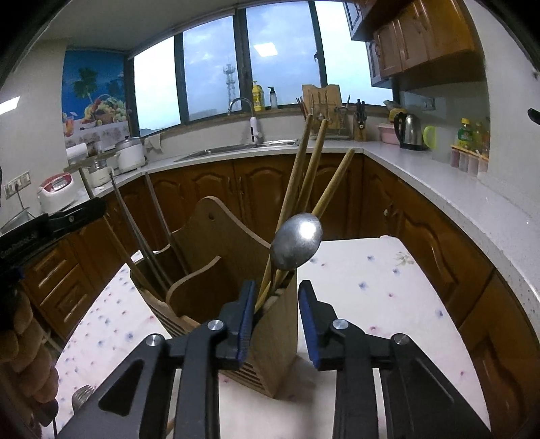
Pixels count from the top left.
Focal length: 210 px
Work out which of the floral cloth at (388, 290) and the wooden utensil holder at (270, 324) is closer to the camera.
the wooden utensil holder
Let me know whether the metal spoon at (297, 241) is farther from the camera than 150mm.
no
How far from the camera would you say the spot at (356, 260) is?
approx. 338mm
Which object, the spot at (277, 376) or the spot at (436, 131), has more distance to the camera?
the spot at (436, 131)
